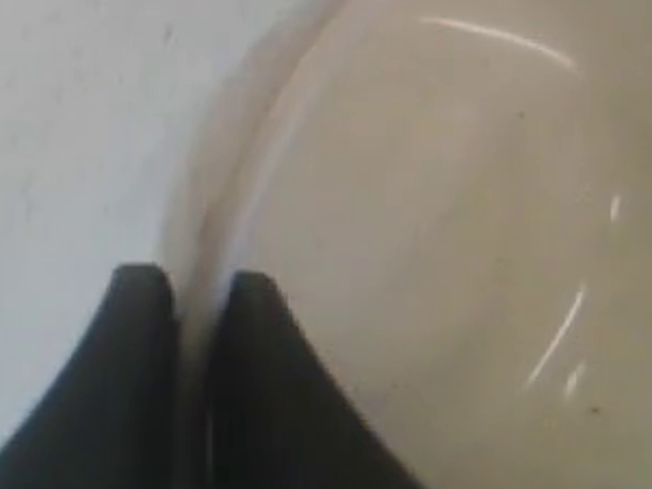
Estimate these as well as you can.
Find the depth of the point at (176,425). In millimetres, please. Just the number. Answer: 91
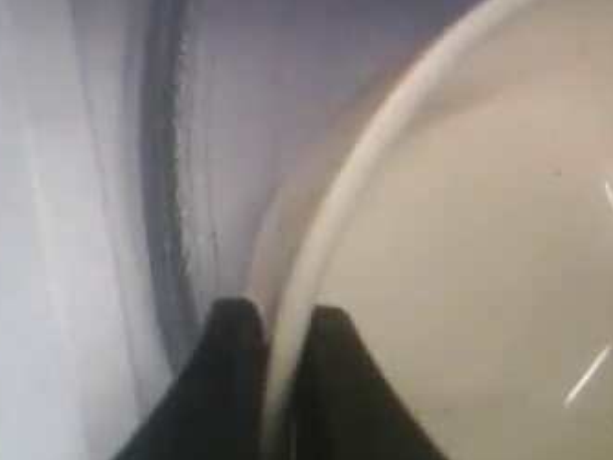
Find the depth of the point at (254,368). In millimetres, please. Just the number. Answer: 104
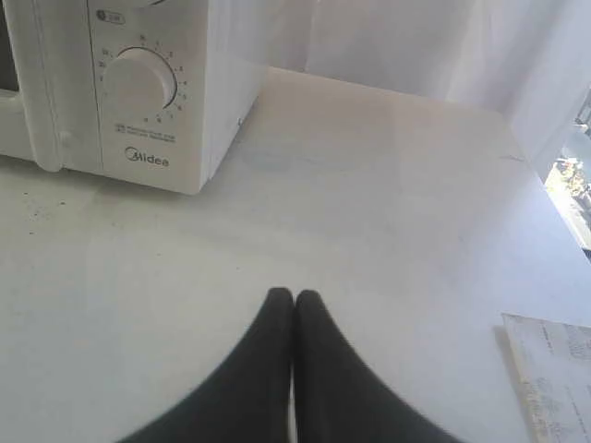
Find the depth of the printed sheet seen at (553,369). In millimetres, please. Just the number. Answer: 316
